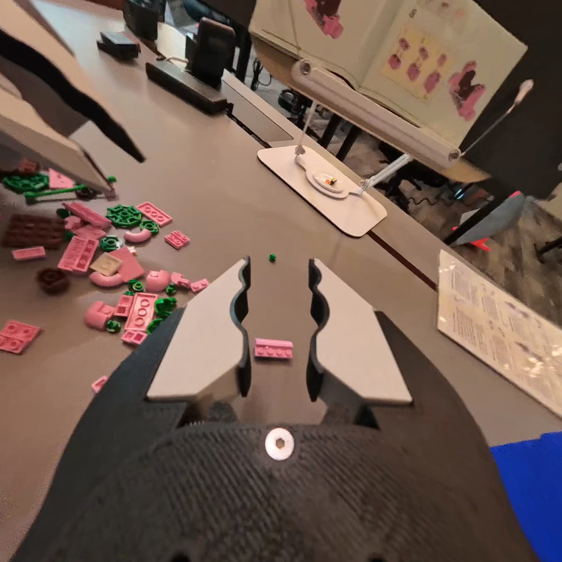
Distance of the point at column 429, row 258 from camera < 20 centimetres?
no
With the point at column 531, row 474 as zero, what's the depth of the point at column 512, row 14, in cm?
4.3 centimetres
Guess how far the point at column 550, row 210 is from the lens. Use cm.
479.9 centimetres
How much distance separates the camera from the point at column 336, row 126, in cm?
183.2 centimetres
Along the viewing direction, how far away is the point at column 529, row 203, in cm?
483.5 centimetres
Say the depth of the point at column 325, row 360. Use cm.
7.2 centimetres
